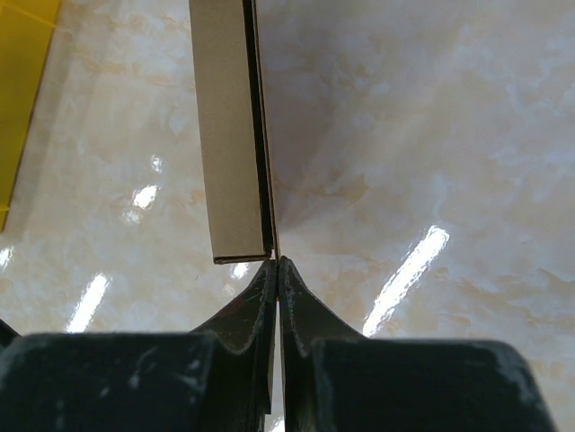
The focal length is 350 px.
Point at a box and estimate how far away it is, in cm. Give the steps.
Location: (225, 24)
Endpoints: (200, 132), (264, 126)
Apparent size = sqrt((264 - 200)^2 + (132 - 126)^2) = 64 px
Actual size: about 2.9 cm
Distance from the camera = focal length * actual size / apparent size = 350 * 2.9 / 64 = 15.9 cm
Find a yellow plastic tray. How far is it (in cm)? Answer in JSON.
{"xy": [27, 20], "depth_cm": 23.8}
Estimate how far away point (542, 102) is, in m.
0.20
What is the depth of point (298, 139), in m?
0.24
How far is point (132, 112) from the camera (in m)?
0.26
